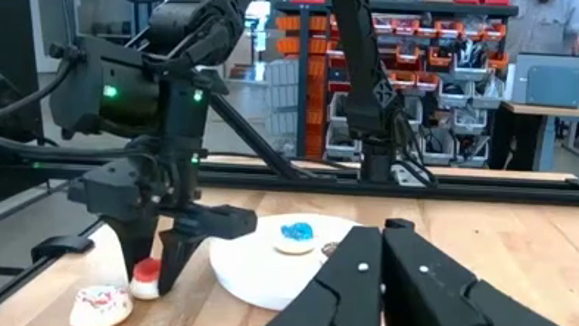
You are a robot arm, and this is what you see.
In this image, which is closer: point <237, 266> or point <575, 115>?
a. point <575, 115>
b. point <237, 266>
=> b. point <237, 266>
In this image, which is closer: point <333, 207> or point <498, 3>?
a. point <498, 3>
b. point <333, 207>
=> b. point <333, 207>
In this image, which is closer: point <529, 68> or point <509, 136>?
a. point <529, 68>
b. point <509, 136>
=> a. point <529, 68>
